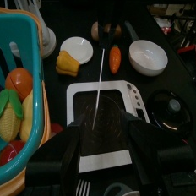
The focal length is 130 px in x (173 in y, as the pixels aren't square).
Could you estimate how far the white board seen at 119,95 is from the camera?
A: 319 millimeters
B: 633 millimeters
A
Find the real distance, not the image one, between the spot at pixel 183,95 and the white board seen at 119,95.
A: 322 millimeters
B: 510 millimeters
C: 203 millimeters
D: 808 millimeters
C
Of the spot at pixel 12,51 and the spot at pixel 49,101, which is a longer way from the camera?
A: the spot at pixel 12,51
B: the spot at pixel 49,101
B
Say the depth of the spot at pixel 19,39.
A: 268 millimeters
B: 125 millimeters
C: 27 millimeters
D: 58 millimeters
A
